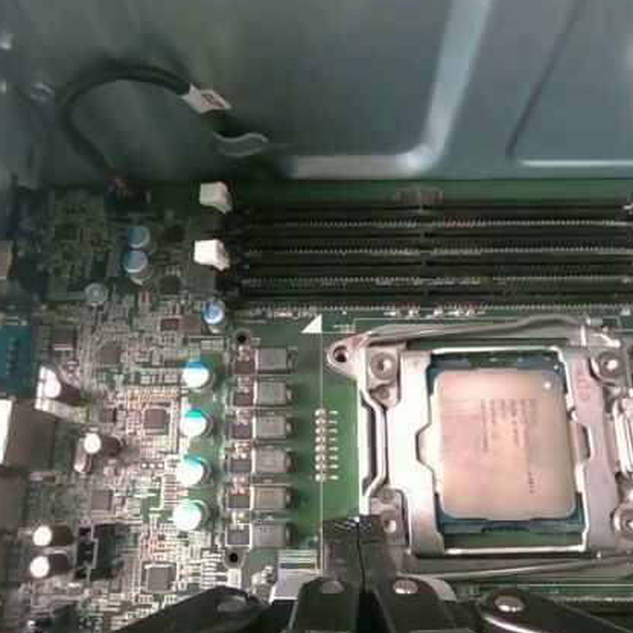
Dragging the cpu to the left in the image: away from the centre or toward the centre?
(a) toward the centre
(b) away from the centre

a

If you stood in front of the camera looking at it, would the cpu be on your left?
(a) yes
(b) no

a

